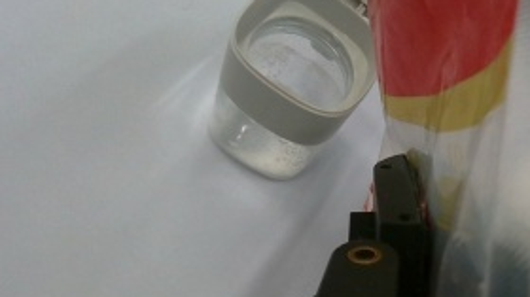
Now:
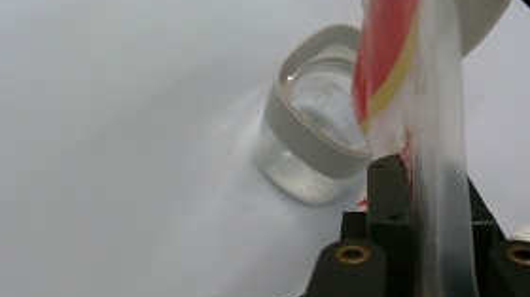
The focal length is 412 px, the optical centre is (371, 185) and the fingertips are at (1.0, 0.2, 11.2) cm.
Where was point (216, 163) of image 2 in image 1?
[170, 146]
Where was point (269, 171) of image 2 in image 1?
[230, 148]
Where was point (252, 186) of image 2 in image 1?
[213, 166]
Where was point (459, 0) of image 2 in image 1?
out of view
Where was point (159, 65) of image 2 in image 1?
[86, 42]
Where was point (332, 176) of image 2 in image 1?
[303, 144]
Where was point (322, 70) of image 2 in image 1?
[276, 32]
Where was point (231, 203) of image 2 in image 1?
[193, 187]
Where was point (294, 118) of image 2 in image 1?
[258, 82]
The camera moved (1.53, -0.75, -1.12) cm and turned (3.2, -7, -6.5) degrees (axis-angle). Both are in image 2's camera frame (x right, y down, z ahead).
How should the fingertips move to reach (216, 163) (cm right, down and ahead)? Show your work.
Same point in image 1: (170, 146)
Lens distortion: small, but the point shifts too little to triangulate reliably
Estimated depth ≈ 29.0 cm
Right of the camera = (x − centre x) × depth ÷ focal length = (216 − 371) × 29.0 ÷ 412 = -10.9 cm
Down from the camera = (y − centre y) × depth ÷ focal length = (163 − 185) × 29.0 ÷ 412 = -1.5 cm
From the fingertips = (right, down, depth) − fingertips = (-10.9, -1.5, 29.0) − (1.0, 0.2, 11.2) = (-11.9, -1.7, 17.8) cm
Between the fingers? no
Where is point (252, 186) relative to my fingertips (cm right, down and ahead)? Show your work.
Same point in image 1: (213, 166)
Lens distortion: small
Without the rotation = (213, 166) rotated by (-3.2, 7, 6.5) degrees = (270, 175)
Parallax in x = 270 − 252 = 18 px
Pixels from centre = 270 − 371 = -101 px
Depth = (focal length × move right − pixels from centre × move ahead) ÷ parallax = (412 × 1.53 − (-101) × (-1.12)) ÷ 18 = (630.36 − 113.12) ÷ 18 = 517.24 ÷ 18 = 28.7 cm
Right of the camera = (x − centre x) × depth ÷ focal length = (252 − 371) × 28.7 ÷ 412 = -8.3 cm
Down from the camera = (y − centre y) × depth ÷ focal length = (186 − 185) × 28.7 ÷ 412 = 0.1 cm
From the fingertips = (right, down, depth) − fingertips = (-8.3, 0.1, 28.7) − (1.0, 0.2, 11.2) = (-9.3, -0.1, 17.5) cm
Between the fingers? no
